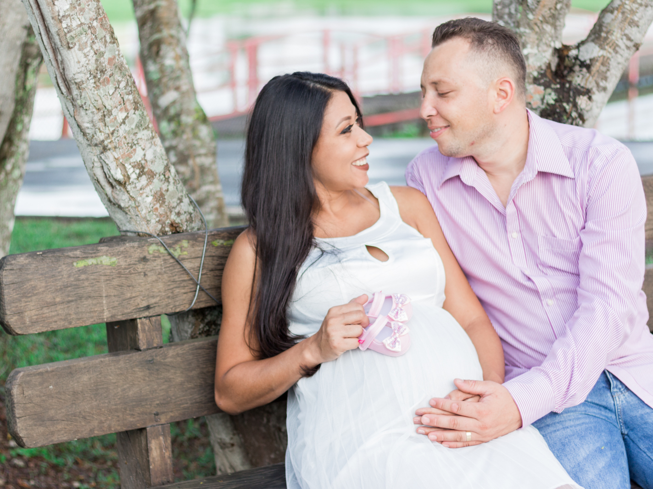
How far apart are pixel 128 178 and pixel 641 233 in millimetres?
1728

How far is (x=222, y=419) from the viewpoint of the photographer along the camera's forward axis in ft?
9.47

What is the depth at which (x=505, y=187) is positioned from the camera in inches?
105

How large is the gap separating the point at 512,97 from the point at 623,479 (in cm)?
130

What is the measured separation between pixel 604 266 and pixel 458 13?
24733 mm

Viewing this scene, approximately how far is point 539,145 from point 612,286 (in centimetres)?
54

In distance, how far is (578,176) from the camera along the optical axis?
250cm

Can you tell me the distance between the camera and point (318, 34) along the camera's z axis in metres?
22.8

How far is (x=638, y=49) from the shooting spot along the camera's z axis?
3.31 m

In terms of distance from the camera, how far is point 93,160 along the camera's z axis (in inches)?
95.9

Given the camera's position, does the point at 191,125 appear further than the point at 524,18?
Yes

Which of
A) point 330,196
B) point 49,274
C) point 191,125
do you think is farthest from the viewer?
point 191,125

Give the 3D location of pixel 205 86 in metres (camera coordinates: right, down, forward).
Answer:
(-3.25, -4.25, 19.67)

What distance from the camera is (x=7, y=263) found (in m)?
2.17

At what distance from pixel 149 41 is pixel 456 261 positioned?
6.76ft

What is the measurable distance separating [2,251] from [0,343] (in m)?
1.14

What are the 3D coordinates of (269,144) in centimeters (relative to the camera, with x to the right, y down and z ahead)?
(-20, -34, 251)

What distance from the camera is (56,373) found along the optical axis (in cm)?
228

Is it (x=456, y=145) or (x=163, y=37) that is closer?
(x=456, y=145)

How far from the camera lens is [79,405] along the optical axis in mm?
2329

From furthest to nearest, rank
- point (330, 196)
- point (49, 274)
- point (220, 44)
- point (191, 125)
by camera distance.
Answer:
point (220, 44) → point (191, 125) → point (330, 196) → point (49, 274)

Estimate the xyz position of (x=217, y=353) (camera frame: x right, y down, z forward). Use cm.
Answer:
(-36, 36, 245)
